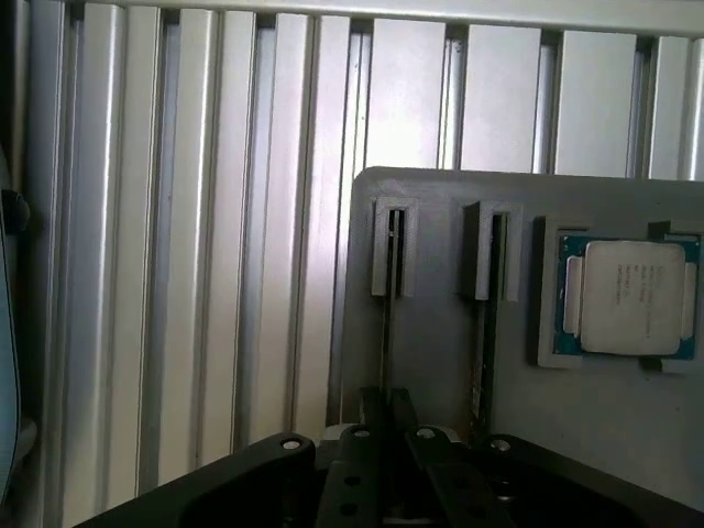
### If the square silver processor rolls and bumps the ram, does the ram get pushed right or left as the camera sees it?
left

### Which would survive longer if the image were gradually cropped from the right: the square silver processor or the grey holder block at [433, 362]?
the grey holder block

